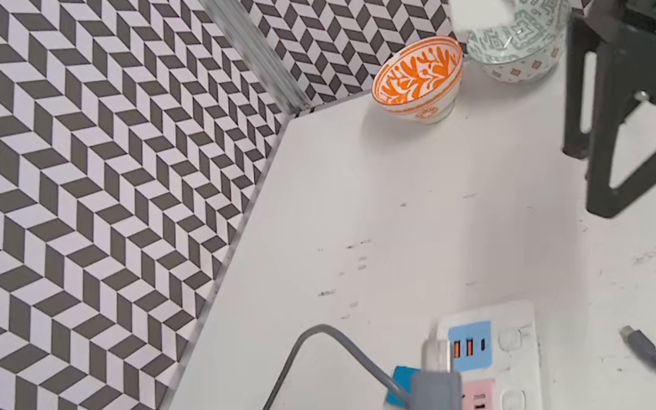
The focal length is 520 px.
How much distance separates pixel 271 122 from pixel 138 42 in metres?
0.214

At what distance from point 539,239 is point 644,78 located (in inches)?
9.30

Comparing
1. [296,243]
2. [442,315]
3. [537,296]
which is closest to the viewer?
[537,296]

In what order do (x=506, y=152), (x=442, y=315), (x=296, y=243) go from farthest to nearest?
(x=296, y=243), (x=506, y=152), (x=442, y=315)

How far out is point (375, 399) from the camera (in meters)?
0.422

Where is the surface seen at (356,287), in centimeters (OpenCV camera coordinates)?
(3.3, 7.4, 50.7)

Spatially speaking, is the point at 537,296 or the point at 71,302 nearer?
the point at 537,296

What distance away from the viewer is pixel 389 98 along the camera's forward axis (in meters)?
0.599

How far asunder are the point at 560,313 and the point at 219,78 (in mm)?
508

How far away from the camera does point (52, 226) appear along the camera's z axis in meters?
0.512

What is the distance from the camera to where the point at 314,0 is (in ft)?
2.297

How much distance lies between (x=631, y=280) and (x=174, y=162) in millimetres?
485

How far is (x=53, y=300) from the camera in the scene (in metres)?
0.503

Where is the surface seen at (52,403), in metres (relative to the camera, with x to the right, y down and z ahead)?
(-0.225, 0.154, 0.489)

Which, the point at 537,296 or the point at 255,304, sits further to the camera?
the point at 255,304

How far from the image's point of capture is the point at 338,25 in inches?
28.38

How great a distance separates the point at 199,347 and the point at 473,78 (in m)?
0.412

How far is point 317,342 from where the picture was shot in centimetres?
49.3

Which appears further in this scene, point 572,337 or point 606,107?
point 572,337

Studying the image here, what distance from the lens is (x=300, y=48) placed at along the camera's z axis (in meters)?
0.765

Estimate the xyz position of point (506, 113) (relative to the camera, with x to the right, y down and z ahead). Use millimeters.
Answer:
(195, -91, 529)

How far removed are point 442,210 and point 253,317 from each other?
0.223 metres

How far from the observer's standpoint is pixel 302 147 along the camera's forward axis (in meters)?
0.699
